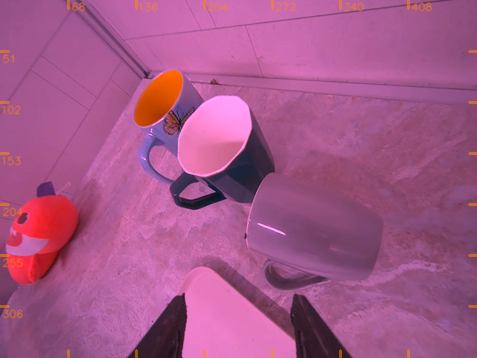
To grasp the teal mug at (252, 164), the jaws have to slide right.
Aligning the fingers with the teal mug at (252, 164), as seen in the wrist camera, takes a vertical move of 2 centimeters up.
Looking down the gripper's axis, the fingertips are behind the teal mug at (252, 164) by 12 centimeters.
